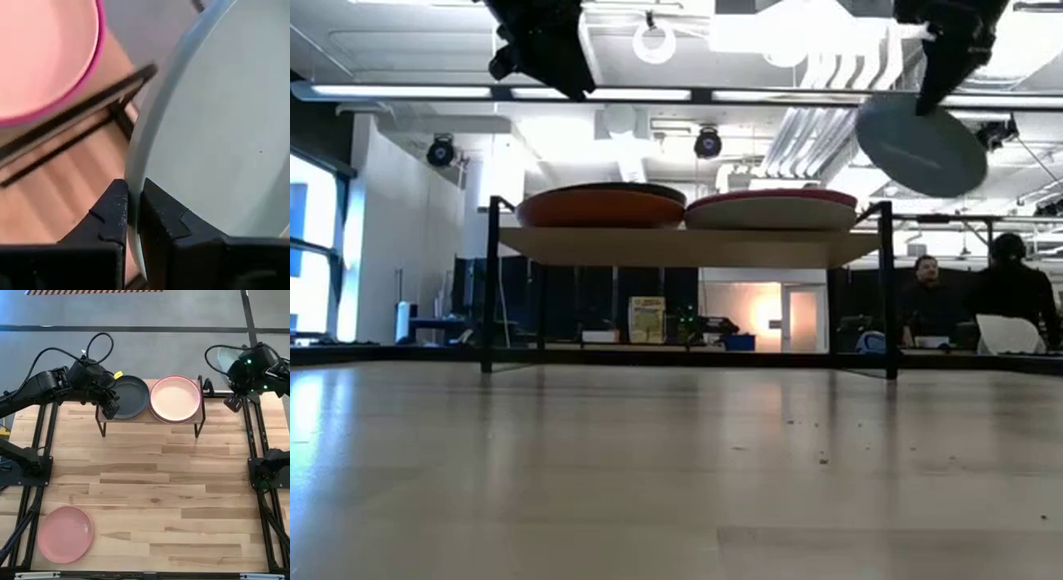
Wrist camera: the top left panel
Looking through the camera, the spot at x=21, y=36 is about 231 millimeters away.
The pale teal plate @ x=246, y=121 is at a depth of 171 millimeters.
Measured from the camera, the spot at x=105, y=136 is 429 millimeters away.
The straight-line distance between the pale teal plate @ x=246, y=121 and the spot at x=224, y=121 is 22 millimeters.
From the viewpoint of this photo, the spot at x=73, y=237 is 58 millimeters away.
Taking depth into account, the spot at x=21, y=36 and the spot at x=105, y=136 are 223 millimeters apart.
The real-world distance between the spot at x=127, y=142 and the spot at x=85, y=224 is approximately 380 millimeters.
